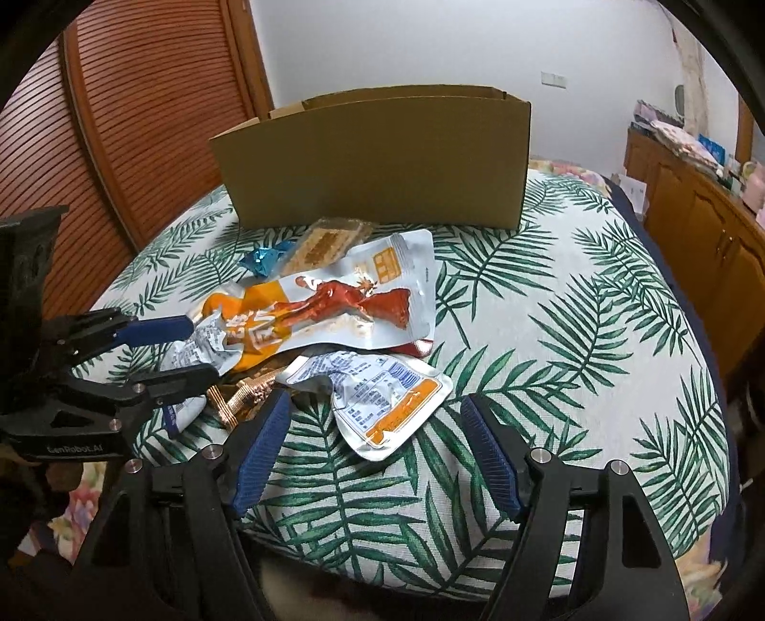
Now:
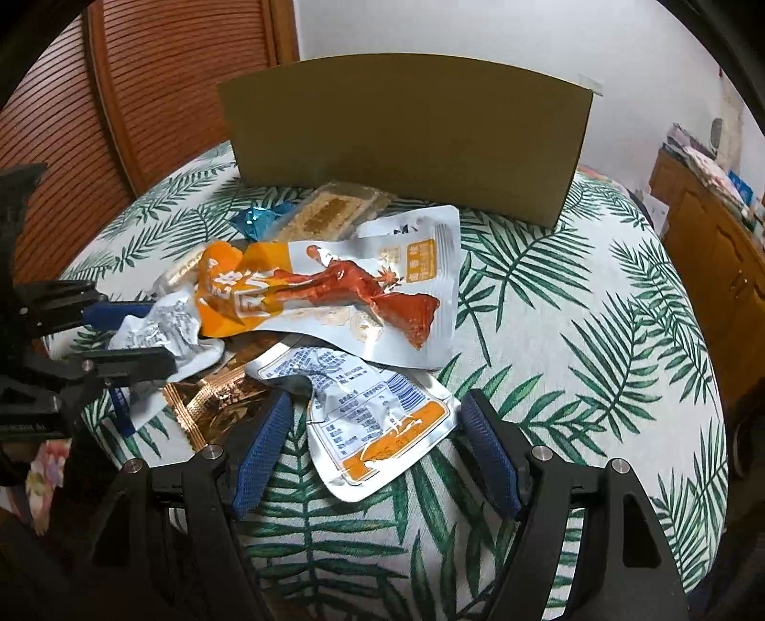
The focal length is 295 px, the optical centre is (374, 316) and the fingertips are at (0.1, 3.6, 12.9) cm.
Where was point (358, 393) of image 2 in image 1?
[367, 380]
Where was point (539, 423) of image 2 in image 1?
[516, 387]
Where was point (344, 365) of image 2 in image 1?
[352, 363]
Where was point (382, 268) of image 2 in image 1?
[360, 279]
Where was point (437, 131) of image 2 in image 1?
[404, 163]
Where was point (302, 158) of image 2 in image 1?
[291, 199]
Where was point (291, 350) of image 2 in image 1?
[309, 360]
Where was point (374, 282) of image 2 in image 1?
[357, 291]
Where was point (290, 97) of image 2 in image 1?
[275, 148]
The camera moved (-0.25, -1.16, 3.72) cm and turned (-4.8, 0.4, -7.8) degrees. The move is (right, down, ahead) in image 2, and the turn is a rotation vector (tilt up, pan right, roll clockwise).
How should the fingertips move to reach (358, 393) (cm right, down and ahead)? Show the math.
Same point in image 1: (367, 380)
Lens distortion: small
With the camera's turn undone = (367, 380) rotated by (4.8, -0.4, 7.8) degrees = (358, 353)
Parallax in y = 353 − 393 = -40 px
Pixels from centre = 353 − 316 = 37 px
Depth = (focal length × move down − pixels from centre × move ahead) / parallax = (295 × (-1.16) − 37 × 3.72) / (-40) = (-342.2 − 137.64) / (-40) = -479.84 / (-40) = 12.0 cm
Right of the camera = (x − centre x) × depth / focal length = (358 − 374) × 12.0 / 295 = -0.7 cm
Down from the camera = (y − centre y) × depth / focal length = (393 − 316) × 12.0 / 295 = 3.1 cm
Offset = (right, down, depth) − fingertips = (-0.7, 3.1, 12.0) − (0.1, 3.6, 12.9) = (-0.8, -0.5, -0.9) cm
If I closed now, would that point be between the fingertips? yes
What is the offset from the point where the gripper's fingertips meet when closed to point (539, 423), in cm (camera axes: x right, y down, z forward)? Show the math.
Same point in image 1: (516, 387)
Lens distortion: too large to triangulate
Depth by eye ≈ 11.3 cm
Right of the camera ≈ 7.5 cm
Down from the camera ≈ 4.9 cm
Offset = (right, down, depth) − fingertips = (7.5, 4.9, 11.3) − (0.1, 3.6, 12.9) = (7.4, 1.3, -1.6) cm
If I closed now, would that point be between the fingertips? no
